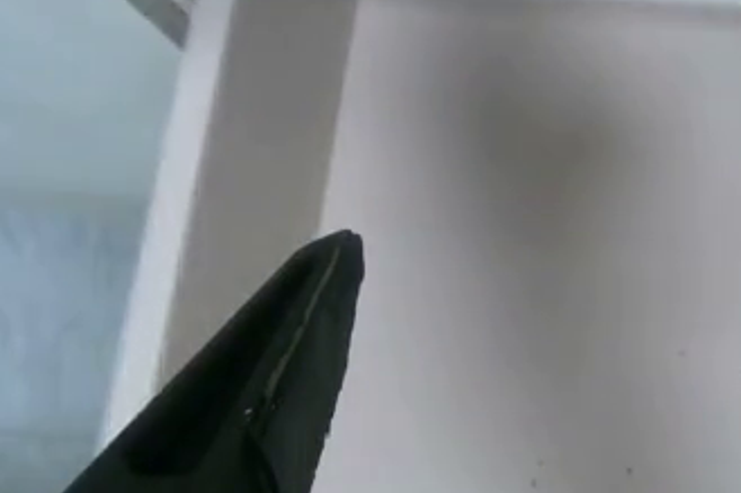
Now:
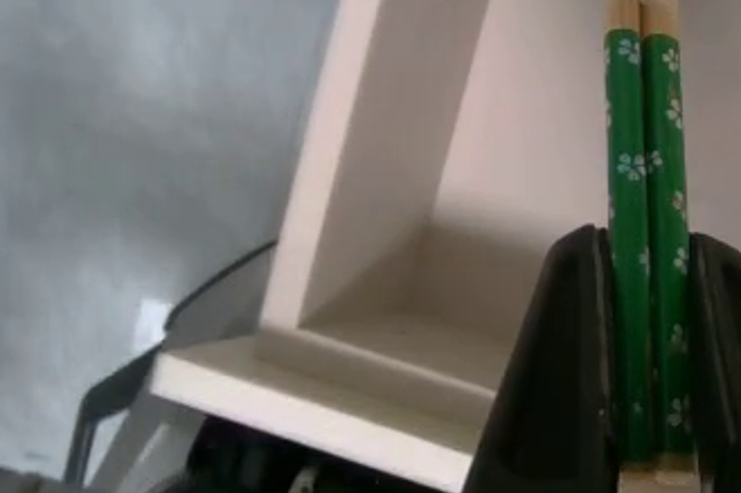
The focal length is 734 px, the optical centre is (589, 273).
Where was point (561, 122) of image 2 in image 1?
[397, 412]
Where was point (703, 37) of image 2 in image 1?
[526, 304]
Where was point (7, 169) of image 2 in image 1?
out of view
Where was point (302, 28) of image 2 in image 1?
hidden
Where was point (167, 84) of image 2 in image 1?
out of view
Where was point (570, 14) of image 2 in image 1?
[392, 303]
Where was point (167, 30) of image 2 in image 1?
out of view
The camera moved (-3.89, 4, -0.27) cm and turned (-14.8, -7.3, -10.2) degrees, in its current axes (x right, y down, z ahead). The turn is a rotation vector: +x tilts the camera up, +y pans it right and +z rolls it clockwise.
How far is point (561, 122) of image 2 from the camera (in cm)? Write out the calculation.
In image 1: (397, 412)
Lens distortion: small
Corrected for the turn = (397, 412) rotated by (14.8, 7.3, 10.2) degrees = (491, 194)
Parallax in y = 194 - 122 = 72 px
Pixels from centre = 194 - 273 = -79 px
Depth = (focal length * move down - pixels from centre * move ahead) / parallax = (734 * 4 - (-79) * (-0.27)) / 72 = (2936 - 21.33) / 72 = 2914.67 / 72 = 40.5 cm
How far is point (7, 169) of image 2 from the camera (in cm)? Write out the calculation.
In image 1: out of view, so can't triangulate
Depth by eye ~ 87.7 cm
